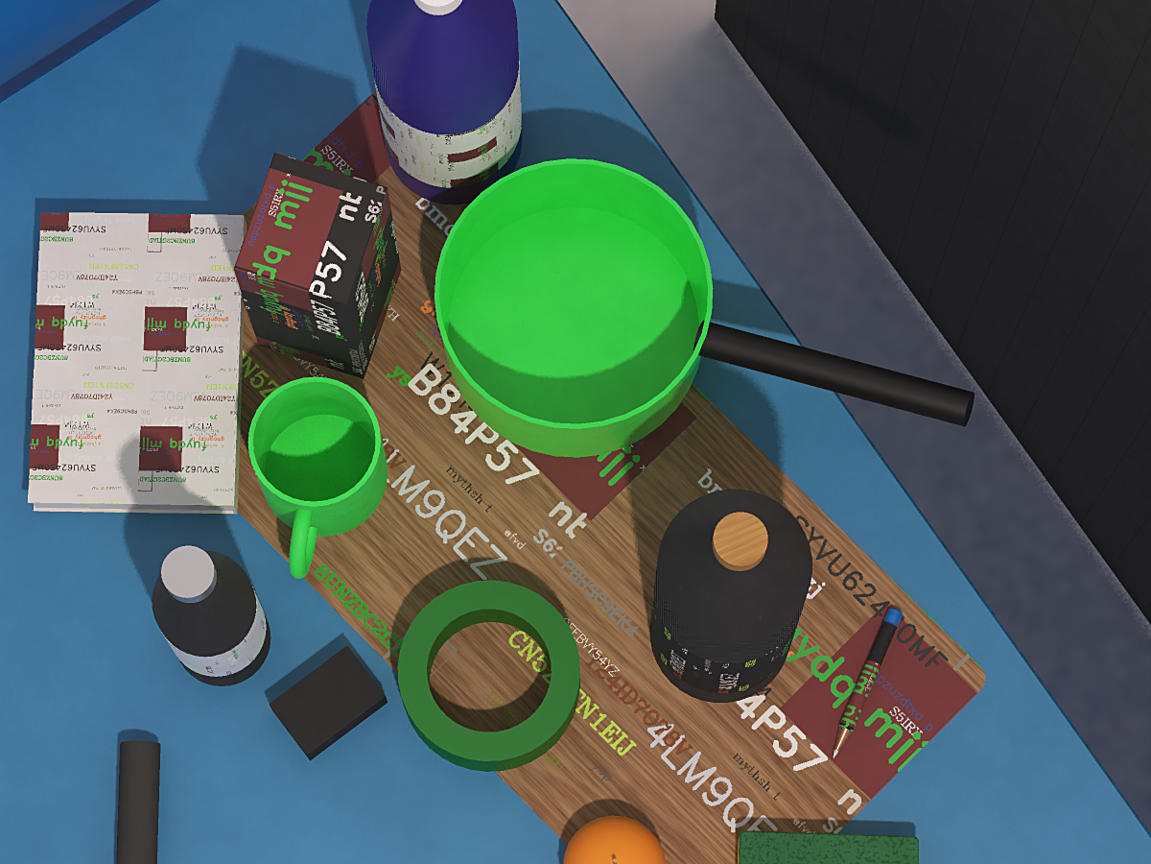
[request] What distance separates the box at (318, 265) from the camera?
A) 13.5 ft B) 23.8 ft C) 7.7 ft
[reply] C) 7.7 ft
[request] I'd like to know the distance between pixel (1043, 1) and the box at (318, 265).
A) 2.8 ft B) 1.8 ft
[reply] B) 1.8 ft
[request] The pot at (608, 315) is how far from the camera?
A) 3.9 ft B) 8.3 ft C) 1.8 ft
[reply] B) 8.3 ft
[request] how far apart the pot at (608, 315) and the bottle at (728, 594)
A) 1.2 ft B) 0.7 ft C) 0.4 ft D) 1.9 ft
[reply] A) 1.2 ft
[request] Please verify whether the lens is less than 10 ft from the bottle at (728, 594).
A) Yes B) No
[reply] A) Yes
